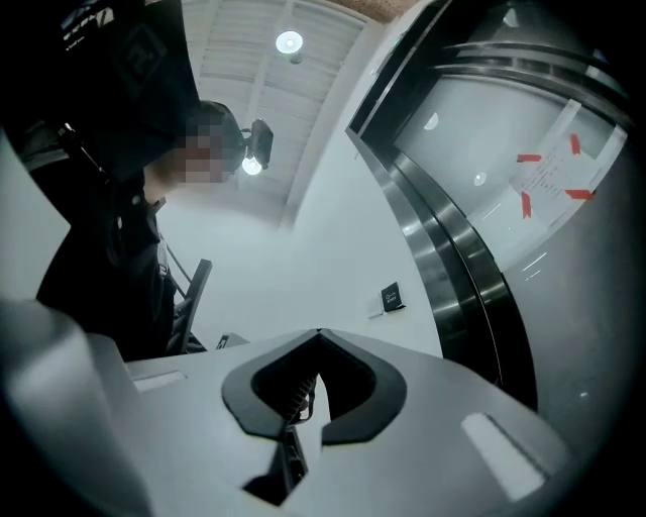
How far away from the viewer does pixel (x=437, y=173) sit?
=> It's about 62.0 cm away.
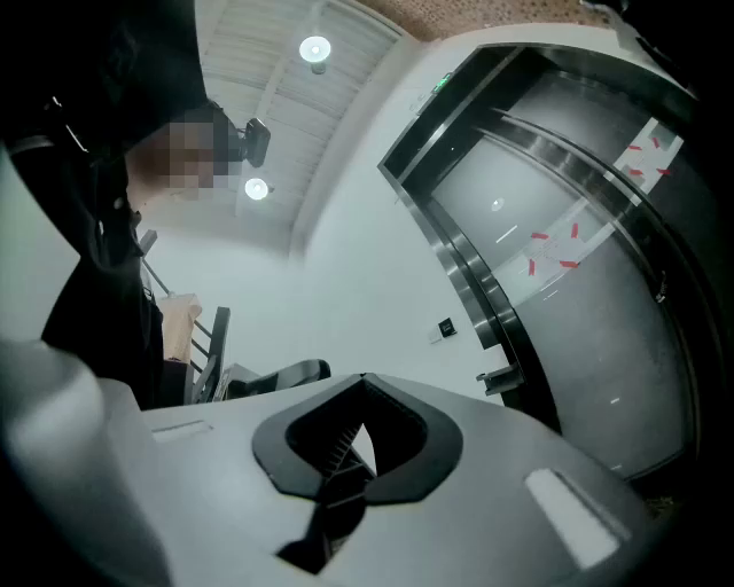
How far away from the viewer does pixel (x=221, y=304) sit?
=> It's about 309.1 cm away.
